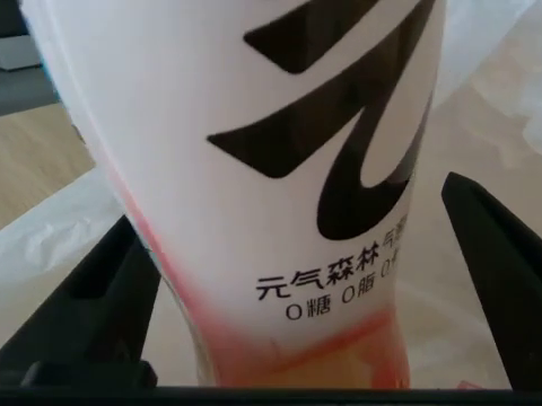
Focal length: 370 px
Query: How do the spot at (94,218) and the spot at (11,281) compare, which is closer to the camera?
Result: spot at (11,281)
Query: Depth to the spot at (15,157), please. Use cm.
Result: 49.2
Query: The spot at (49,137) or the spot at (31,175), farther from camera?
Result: spot at (49,137)
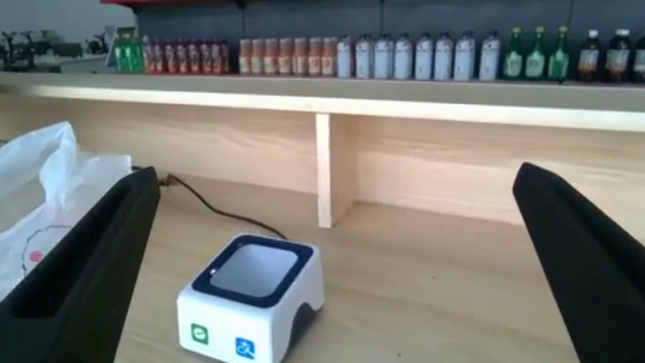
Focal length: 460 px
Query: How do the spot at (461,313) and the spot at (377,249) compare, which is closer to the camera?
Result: spot at (461,313)
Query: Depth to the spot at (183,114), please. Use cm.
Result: 74.1
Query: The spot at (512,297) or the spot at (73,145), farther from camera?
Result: spot at (73,145)
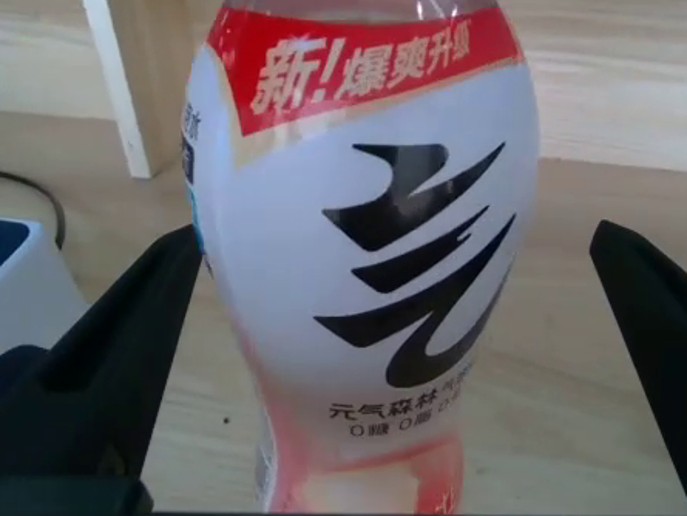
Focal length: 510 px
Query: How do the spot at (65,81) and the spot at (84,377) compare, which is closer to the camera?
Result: spot at (84,377)
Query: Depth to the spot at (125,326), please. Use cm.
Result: 9.1
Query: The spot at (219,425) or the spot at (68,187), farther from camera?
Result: spot at (68,187)
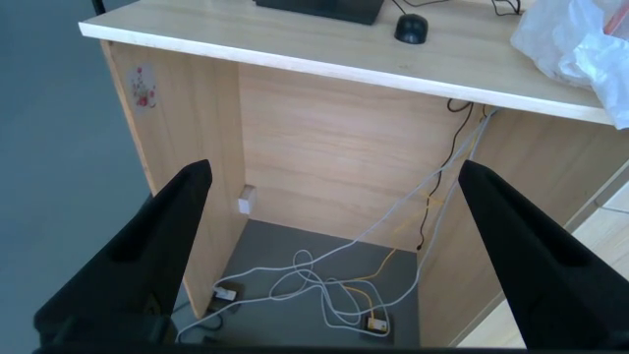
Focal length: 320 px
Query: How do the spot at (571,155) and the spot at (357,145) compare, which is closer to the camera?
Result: spot at (571,155)
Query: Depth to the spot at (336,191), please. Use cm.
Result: 109.8
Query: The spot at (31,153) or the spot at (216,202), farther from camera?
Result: spot at (31,153)
